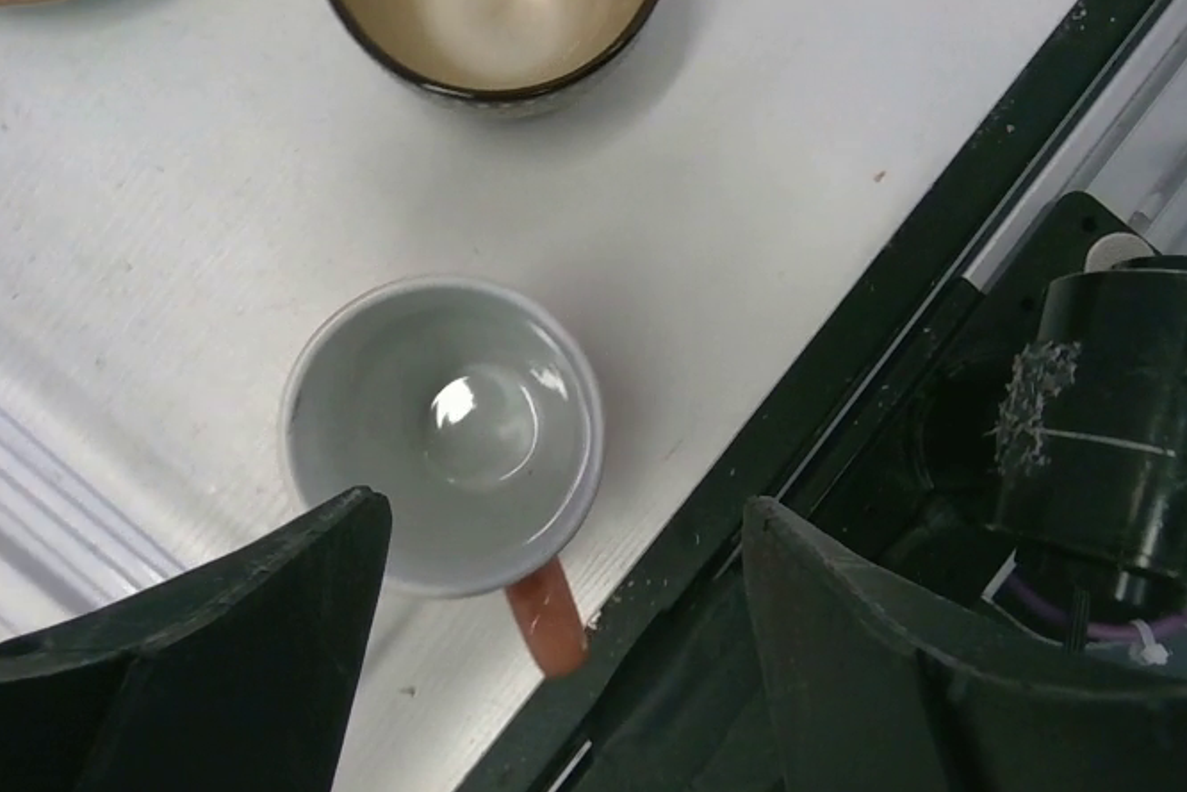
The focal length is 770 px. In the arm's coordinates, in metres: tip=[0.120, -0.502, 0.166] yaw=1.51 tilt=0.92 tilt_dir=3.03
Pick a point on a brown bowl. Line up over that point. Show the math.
Brown bowl: pixel (494, 47)
Spot straight below the gripper: (556, 492)
Error right in the image: about -0.024 m
Error up in the image: about 0.157 m
Image right, in the arm's axes = (cos(yaw), sin(yaw)) = (cos(1.51), sin(1.51)) = (0.061, 0.998)
Image up, in the arm's axes = (-sin(yaw), cos(yaw)) = (-0.998, 0.061)
Move = error right * image right + error up * image up = -0.024 * (0.061, 0.998) + 0.157 * (-0.998, 0.061) = (-0.158, -0.014) m
New position = tip + move = (0.120, -0.502) + (-0.158, -0.014) = (-0.038, -0.516) m
Length of the move = sqrt((-0.158)^2 + (-0.014)^2) = 0.159 m
Lined up to begin with (within 0.02 m)? 0.159 >= 0.02, so no
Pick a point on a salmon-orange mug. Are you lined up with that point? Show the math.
Salmon-orange mug: pixel (442, 407)
Spot straight below the gripper: (556, 492)
Error right in the image: about -0.043 m
Error up in the image: about 0.026 m
Image right, in the arm's axes = (cos(yaw), sin(yaw)) = (cos(1.51), sin(1.51)) = (0.061, 0.998)
Image up, in the arm's axes = (-sin(yaw), cos(yaw)) = (-0.998, 0.061)
Move = error right * image right + error up * image up = -0.043 * (0.061, 0.998) + 0.026 * (-0.998, 0.061) = (-0.029, -0.041) m
New position = tip + move = (0.120, -0.502) + (-0.029, -0.041) = (0.091, -0.543) m
Length of the move = sqrt((-0.029)^2 + (-0.041)^2) = 0.050 m
Lined up (within 0.02 m)? 0.050 >= 0.02, so no
